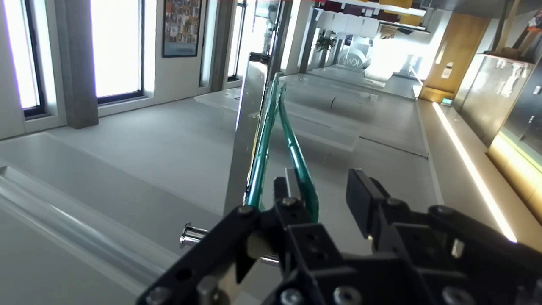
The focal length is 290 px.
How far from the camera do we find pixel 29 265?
4.094ft

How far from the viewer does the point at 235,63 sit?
22.573 feet

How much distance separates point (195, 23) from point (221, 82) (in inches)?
52.33

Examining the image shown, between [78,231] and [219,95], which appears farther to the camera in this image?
[219,95]

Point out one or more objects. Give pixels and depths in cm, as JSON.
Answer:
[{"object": "ceiling light", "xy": [474, 172], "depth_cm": 436.5}, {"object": "framed poster", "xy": [181, 28], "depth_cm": 470.3}]

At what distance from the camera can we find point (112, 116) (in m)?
4.067

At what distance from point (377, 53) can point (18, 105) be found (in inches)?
270.70

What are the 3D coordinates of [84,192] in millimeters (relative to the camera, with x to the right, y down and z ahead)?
(-1092, 245, 1738)

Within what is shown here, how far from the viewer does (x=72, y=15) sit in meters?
3.010

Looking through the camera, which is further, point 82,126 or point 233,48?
point 233,48

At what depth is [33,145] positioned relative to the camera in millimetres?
2134

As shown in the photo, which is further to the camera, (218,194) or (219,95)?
(219,95)

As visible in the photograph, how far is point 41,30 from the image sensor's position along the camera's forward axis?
302.4cm

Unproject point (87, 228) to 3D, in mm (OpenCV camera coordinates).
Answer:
(-919, 389, 1484)

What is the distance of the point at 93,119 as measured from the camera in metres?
3.614

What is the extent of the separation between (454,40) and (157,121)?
7.273 meters

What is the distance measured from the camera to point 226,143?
153.57 inches

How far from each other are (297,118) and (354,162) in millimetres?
1015
